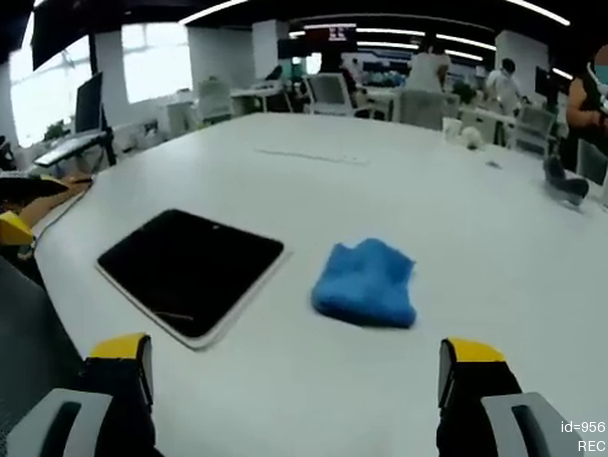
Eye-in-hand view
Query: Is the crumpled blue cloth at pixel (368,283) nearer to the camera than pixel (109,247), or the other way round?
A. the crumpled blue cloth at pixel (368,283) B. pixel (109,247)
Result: A
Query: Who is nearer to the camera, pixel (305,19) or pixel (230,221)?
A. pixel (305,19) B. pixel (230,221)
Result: B
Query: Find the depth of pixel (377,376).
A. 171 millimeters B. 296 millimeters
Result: A
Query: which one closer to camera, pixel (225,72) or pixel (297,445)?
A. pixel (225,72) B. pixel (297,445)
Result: B
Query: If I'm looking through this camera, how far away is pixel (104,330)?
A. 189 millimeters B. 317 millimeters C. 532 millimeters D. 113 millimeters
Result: A
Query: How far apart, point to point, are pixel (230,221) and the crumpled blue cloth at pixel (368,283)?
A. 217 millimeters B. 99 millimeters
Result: A
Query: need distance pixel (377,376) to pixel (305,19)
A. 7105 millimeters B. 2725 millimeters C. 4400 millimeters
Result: A
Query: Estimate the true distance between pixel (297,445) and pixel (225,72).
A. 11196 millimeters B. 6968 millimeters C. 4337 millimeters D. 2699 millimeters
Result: B
